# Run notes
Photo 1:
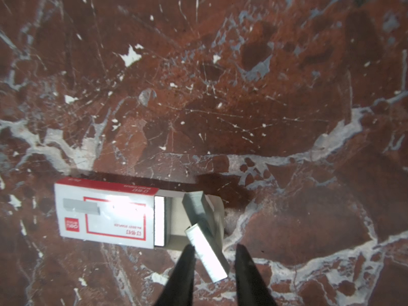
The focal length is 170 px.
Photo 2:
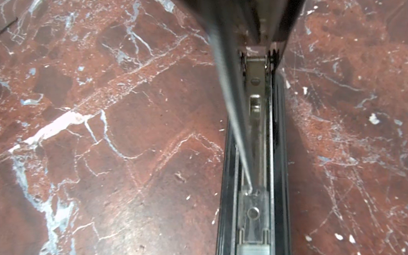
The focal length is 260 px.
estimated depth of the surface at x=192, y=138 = 0.159 metres.
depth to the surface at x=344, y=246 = 0.111 metres.
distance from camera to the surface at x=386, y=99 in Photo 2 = 0.137 metres.
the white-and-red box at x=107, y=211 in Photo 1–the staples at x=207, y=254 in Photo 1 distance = 0.073 metres.
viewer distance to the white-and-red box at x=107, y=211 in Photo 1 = 0.121 metres.
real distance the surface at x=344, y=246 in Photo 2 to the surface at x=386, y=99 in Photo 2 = 0.083 metres.
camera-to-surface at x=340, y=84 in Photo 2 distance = 0.149 metres.
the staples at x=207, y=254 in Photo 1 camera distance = 0.099 metres.
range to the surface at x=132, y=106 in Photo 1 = 0.114 metres.
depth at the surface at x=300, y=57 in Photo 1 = 0.095 metres.
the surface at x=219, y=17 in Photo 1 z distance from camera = 0.096 metres.
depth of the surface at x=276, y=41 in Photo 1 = 0.095 metres.
